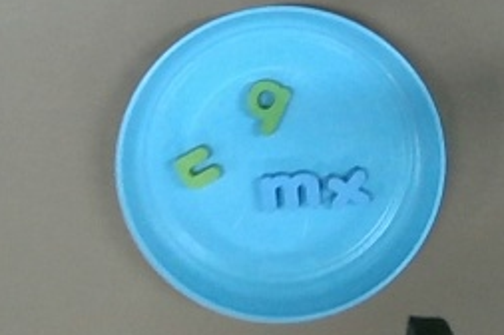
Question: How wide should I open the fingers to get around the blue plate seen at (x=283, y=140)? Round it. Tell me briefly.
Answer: Around 8 inches across.

